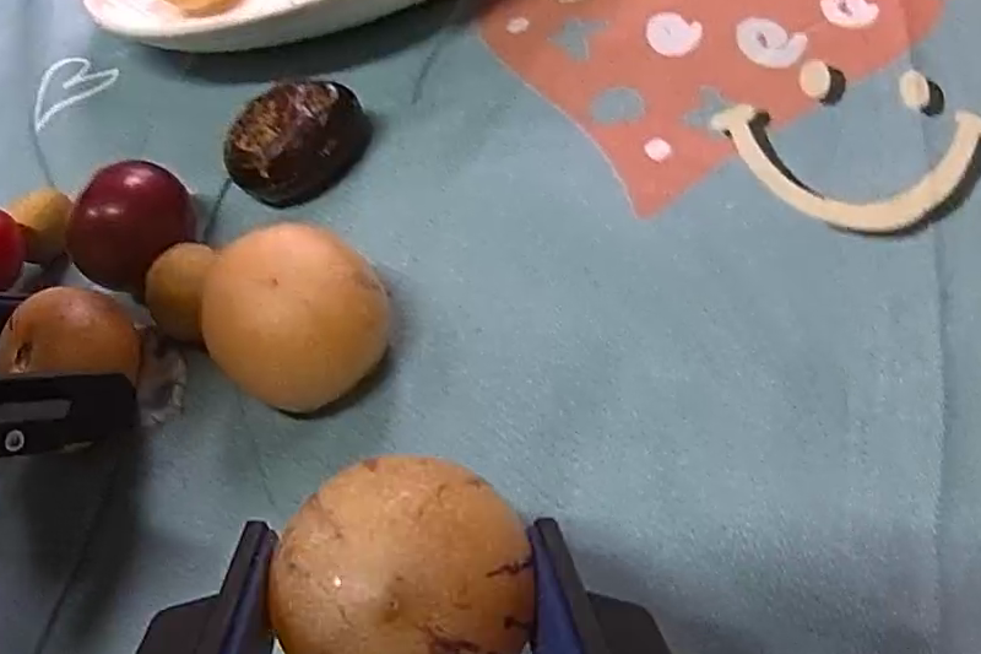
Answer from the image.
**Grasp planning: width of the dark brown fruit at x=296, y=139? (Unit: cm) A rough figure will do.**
4

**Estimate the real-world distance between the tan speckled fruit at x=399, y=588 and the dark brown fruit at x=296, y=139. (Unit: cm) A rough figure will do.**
14

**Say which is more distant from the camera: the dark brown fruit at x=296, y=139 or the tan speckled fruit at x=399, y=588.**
dark brown fruit

